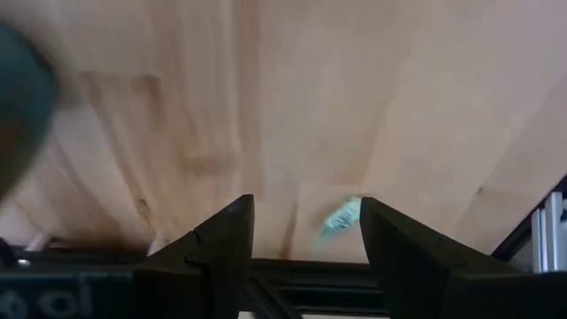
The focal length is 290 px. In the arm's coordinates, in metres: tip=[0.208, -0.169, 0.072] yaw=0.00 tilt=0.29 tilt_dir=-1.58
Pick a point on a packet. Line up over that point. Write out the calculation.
Packet: pixel (341, 215)
Spot straight below the gripper: (302, 111)
Error right in the image ~ 0.035 m
Error up in the image ~ -0.098 m
Image right, in the arm's axes = (cos(yaw), sin(yaw)) = (cos(0.00), sin(0.00)) = (1.000, 0.000)
Image up, in the arm's axes = (-sin(yaw), cos(yaw)) = (0.000, 1.000)
Move = error right * image right + error up * image up = 0.035 * (1.000, 0.000) + (-0.098) * (0.000, 1.000) = (0.035, -0.098) m
Goal = tip + move = (0.208, -0.169) + (0.035, -0.098) = (0.243, -0.267) m
Length of the move = sqrt(0.035**2 + (-0.098)**2) = 0.104 m
Lined up before the move (within 0.02 m)? 0.104 >= 0.02, so no
